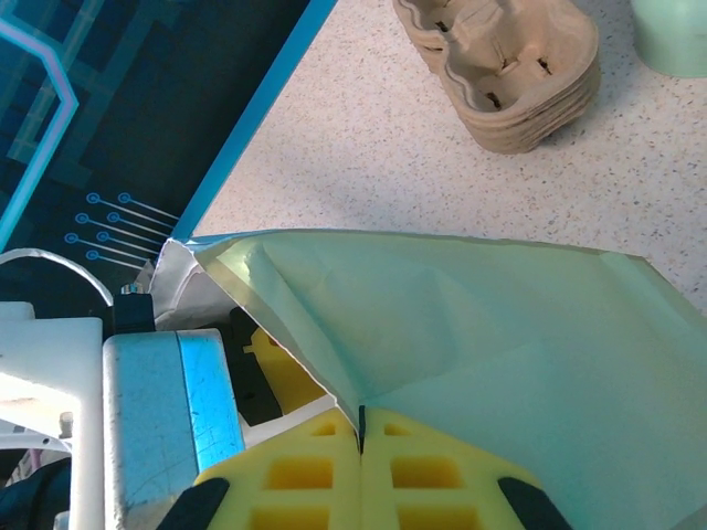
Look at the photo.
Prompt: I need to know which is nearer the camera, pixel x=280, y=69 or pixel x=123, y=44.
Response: pixel x=123, y=44

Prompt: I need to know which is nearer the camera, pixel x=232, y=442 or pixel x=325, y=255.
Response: pixel x=232, y=442

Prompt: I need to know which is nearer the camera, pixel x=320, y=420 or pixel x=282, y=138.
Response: pixel x=320, y=420

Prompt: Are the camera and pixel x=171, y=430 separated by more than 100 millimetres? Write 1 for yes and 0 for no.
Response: 0

